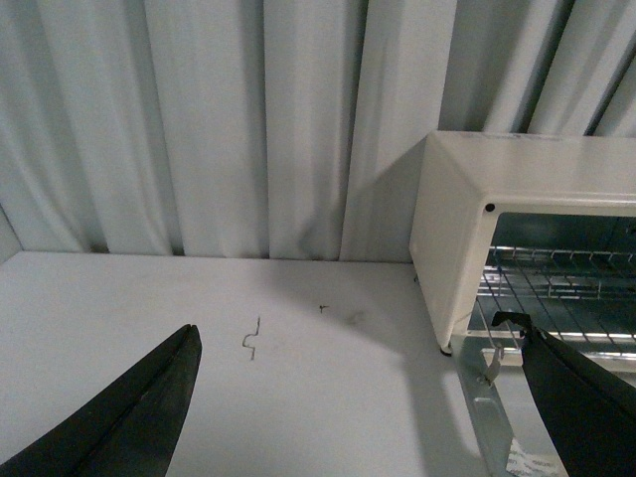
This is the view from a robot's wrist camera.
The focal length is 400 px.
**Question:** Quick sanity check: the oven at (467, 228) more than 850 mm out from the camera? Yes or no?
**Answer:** no

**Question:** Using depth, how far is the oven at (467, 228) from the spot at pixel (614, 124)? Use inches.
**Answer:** Somewhere around 11.5 in.

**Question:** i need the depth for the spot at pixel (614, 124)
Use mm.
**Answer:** About 474 mm from the camera.

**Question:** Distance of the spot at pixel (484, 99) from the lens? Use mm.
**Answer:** Close to 474 mm.

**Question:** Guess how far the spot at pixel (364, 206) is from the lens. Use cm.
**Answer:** The spot at pixel (364, 206) sits about 53.3 cm away.

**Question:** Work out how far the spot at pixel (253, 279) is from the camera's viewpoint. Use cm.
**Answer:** It's about 55.6 cm away.

